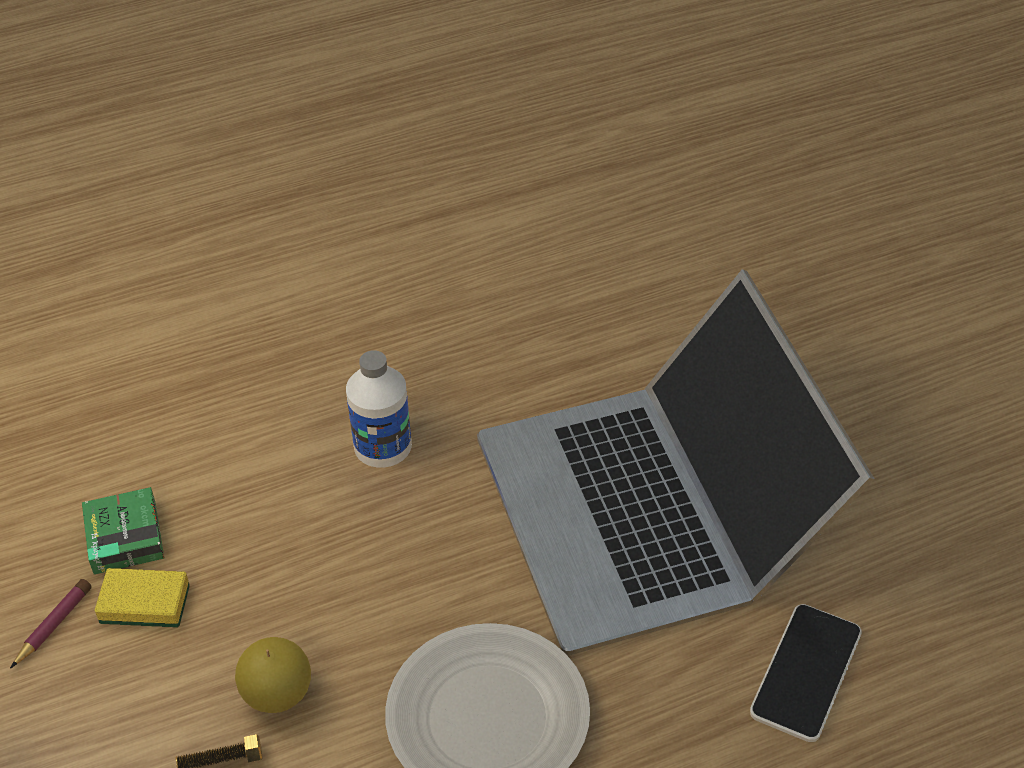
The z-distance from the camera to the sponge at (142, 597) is 1.62 m.
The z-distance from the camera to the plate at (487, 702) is 1.56 m.
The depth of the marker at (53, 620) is 1.62 m.
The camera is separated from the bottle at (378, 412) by 1.70 m.
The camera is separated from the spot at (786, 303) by 1.95 m.
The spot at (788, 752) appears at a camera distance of 1.52 m.
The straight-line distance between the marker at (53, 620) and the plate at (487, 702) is 0.47 m.
